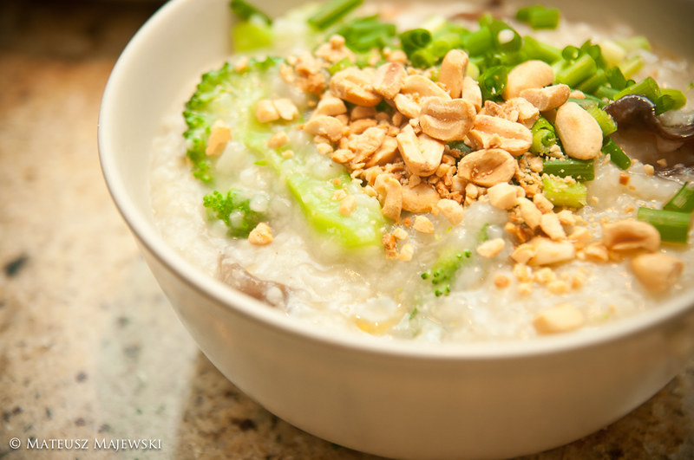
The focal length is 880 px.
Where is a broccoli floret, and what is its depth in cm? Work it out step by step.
Location: (219, 107)
Edges: (188, 157), (252, 59)
Apparent span = √((252 − 188)² + (157 − 59)²) = 117 px
Physical span ≈ 2.8 cm
Distance = focal length × physical span ÷ apparent span = 880 × 2.8 ÷ 117 = 21.1 cm
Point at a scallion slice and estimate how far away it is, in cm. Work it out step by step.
Location: (570, 168)
Edges: (542, 165), (594, 171)
Apparent span = √((594 − 542)² + (171 − 165)²) = 52 px
Physical span ≈ 1.1 cm
Distance = focal length × physical span ÷ apparent span = 880 × 1.1 ÷ 52 = 18.6 cm
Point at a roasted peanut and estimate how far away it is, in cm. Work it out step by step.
Location: (500, 134)
Edges: (471, 129), (532, 141)
Apparent span = √((532 − 471)² + (141 − 129)²) = 62 px
Physical span ≈ 1.3 cm
Distance = focal length × physical span ÷ apparent span = 880 × 1.3 ÷ 62 = 18.5 cm
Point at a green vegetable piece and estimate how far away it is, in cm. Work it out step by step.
Location: (293, 171)
Edges: (198, 88), (378, 244)
Apparent span = √((378 − 198)² + (244 − 88)²) = 238 px
Physical span ≈ 5.4 cm
Distance = focal length × physical span ÷ apparent span = 880 × 5.4 ÷ 238 = 20.0 cm
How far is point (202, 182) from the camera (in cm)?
20.0
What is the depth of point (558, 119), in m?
0.189
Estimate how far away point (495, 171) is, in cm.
18.2
